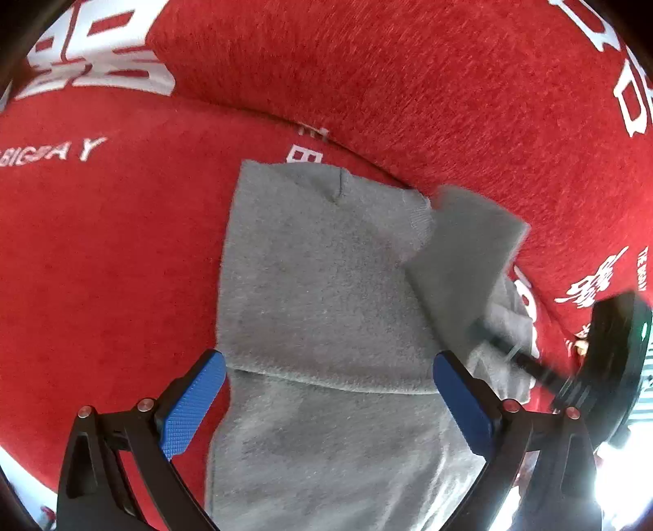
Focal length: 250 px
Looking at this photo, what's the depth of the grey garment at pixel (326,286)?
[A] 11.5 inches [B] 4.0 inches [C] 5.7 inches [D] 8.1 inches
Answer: D
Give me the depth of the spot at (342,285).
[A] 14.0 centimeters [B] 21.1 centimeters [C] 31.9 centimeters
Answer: B
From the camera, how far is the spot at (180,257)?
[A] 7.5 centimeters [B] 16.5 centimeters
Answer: B
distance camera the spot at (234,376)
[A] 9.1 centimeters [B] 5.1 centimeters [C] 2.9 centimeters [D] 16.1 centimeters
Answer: D
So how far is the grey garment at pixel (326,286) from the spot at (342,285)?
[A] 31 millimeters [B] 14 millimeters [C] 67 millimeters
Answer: B
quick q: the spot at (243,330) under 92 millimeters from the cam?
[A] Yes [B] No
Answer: B
